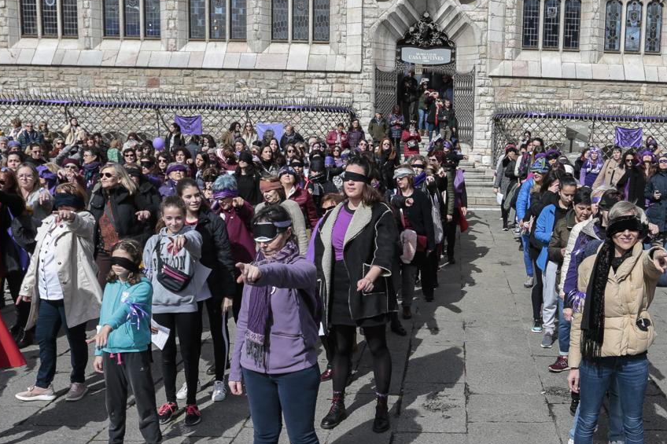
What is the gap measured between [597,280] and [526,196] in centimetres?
567

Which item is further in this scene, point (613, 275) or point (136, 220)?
point (136, 220)

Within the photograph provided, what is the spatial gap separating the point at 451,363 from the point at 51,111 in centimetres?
1643

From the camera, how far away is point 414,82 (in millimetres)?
23602

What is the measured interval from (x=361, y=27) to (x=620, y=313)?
1818cm

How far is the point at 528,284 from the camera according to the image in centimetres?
1005

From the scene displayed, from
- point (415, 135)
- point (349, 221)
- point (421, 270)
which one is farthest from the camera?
point (415, 135)

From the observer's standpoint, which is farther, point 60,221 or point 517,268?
point 517,268

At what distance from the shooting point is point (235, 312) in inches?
297

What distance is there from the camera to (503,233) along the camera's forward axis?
14059mm

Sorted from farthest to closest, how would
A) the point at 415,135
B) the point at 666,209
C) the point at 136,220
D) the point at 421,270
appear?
the point at 415,135 > the point at 666,209 > the point at 421,270 > the point at 136,220

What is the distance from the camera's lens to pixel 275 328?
3911 mm

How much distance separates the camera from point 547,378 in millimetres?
6392

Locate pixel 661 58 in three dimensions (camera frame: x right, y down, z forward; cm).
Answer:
(1000, -499, 2213)

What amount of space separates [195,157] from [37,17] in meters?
12.8

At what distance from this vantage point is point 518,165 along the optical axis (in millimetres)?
14525

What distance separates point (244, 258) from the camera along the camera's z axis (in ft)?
21.3

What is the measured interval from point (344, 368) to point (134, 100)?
667 inches

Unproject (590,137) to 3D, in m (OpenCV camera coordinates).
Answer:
(7.17, -2.35, 20.26)

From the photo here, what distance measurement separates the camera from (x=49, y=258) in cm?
575

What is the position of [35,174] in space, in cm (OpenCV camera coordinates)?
(-327, -53, 783)

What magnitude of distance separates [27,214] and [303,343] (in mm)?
4950

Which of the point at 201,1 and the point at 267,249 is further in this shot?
the point at 201,1
